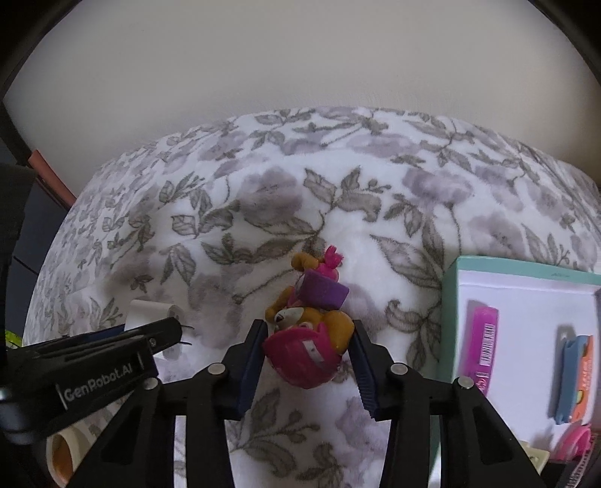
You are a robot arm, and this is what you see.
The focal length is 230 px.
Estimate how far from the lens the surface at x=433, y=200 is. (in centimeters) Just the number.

16.7

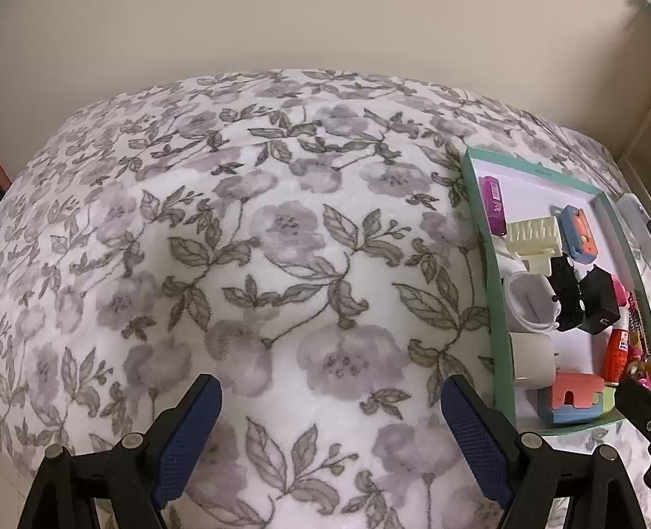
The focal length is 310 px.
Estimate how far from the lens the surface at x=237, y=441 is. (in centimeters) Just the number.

17.9

